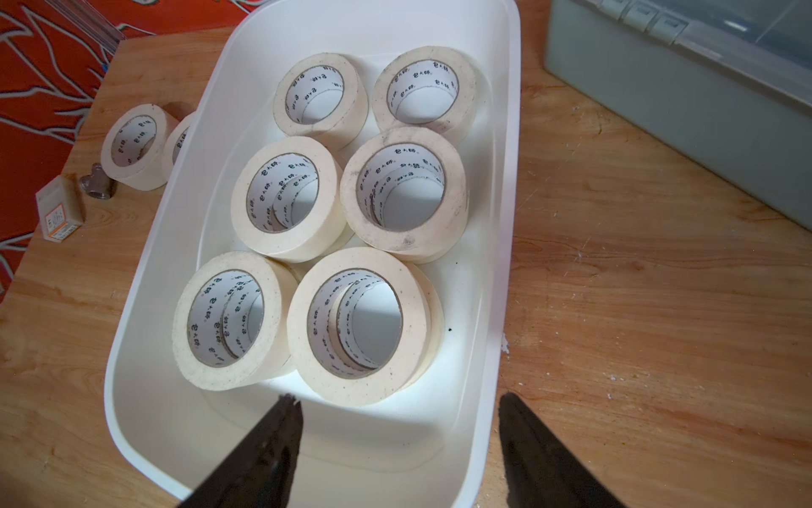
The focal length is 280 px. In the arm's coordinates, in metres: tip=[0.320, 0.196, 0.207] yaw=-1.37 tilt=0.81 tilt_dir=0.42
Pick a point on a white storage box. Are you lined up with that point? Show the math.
White storage box: pixel (399, 452)
Going straight down, the gripper lands at: (443, 371)
Offset right in the image ≈ -0.041 m
Offset up in the image ≈ -0.063 m
Image right, in the arm's axes = (cos(yaw), sin(yaw)) = (cos(-1.37), sin(-1.37)) = (0.199, -0.980)
Image up, in the arm's axes = (-sin(yaw), cos(yaw)) = (0.980, 0.199)
Move = offset right * image right + offset up * image up = -0.041 * (0.199, -0.980) + (-0.063) * (0.980, 0.199) = (-0.070, 0.028) m
Goal = tip + move = (0.320, 0.196) + (-0.070, 0.028) = (0.250, 0.224) m
Length of the move = sqrt((-0.070)^2 + 0.028^2) = 0.075 m
Lined up (within 0.02 m)? 0.075 >= 0.02, so no
